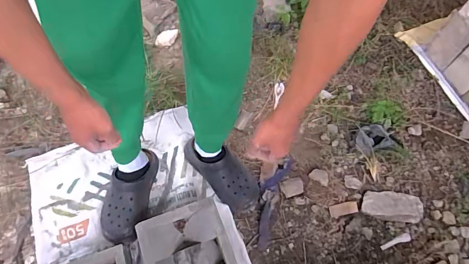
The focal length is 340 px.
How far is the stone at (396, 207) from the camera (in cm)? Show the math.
Opposite edges: (361, 202), (423, 211)
True size ≈ 17.9 cm
Size in the image = √((423 − 361)² + (211 − 202)²) = 63 px
Distance = focal length × true size ÷ size in the image = 340 × 17.9 ÷ 63 = 96.6 cm
